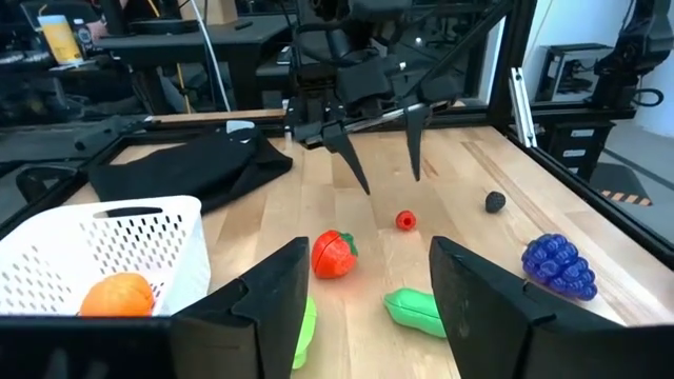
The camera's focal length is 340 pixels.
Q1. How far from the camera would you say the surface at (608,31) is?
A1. Around 122.1 inches.

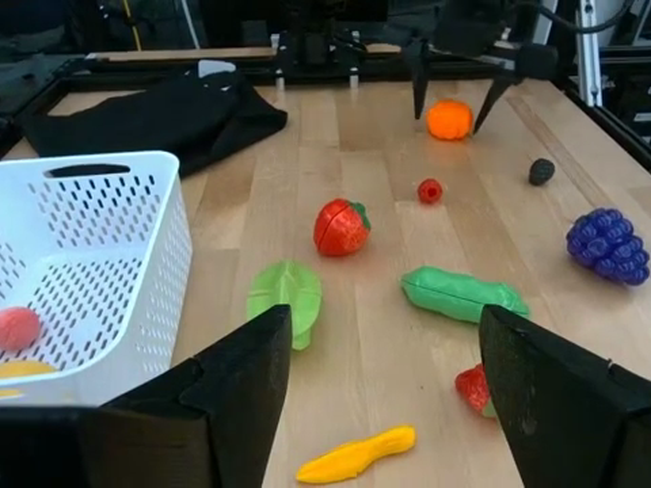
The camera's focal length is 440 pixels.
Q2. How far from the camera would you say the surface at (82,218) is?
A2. Around 14.2 inches.

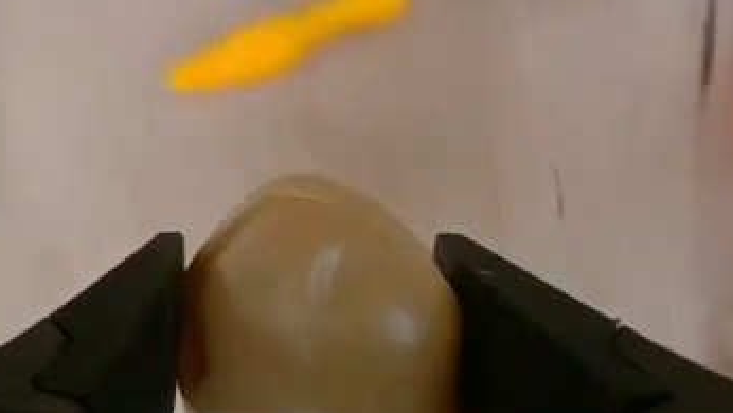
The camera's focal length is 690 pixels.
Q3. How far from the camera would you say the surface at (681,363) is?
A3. Around 2.9 inches.

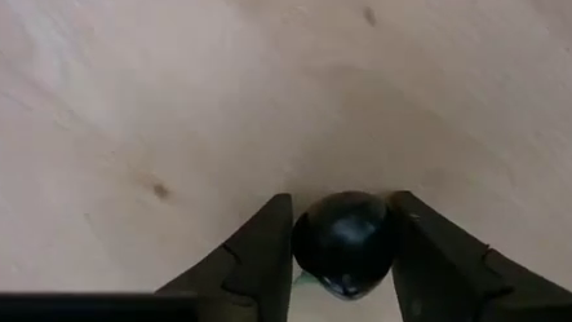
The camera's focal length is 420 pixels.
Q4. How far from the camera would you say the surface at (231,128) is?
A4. Around 4.1 inches.

